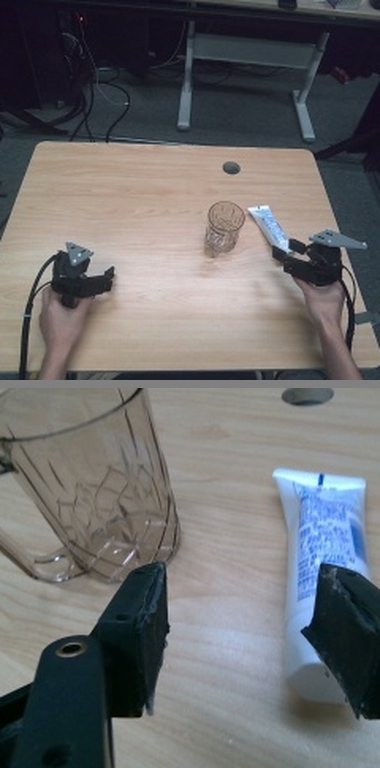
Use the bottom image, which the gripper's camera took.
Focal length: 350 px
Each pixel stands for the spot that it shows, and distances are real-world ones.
Straight-line distance, point column 119, row 607 to point column 113, row 580: 0.137 m.
The segment joining point column 251, row 635 and point column 345, row 418 has a length of 0.227 m.
When point column 345, row 418 and point column 113, row 580 are compared by camera distance, the farther is point column 345, row 418.
Of point column 252, row 732 and point column 119, row 607, the lower depth value goes to point column 119, row 607.
Measured from the camera, point column 228, row 702 is 0.159 m away.
The picture puts point column 251, row 635 at a depth of 0.178 m.
The distance from the camera to point column 289, row 537 is 0.199 m.
The actual distance between point column 289, row 537 and point column 228, row 702 is close to 0.099 m.
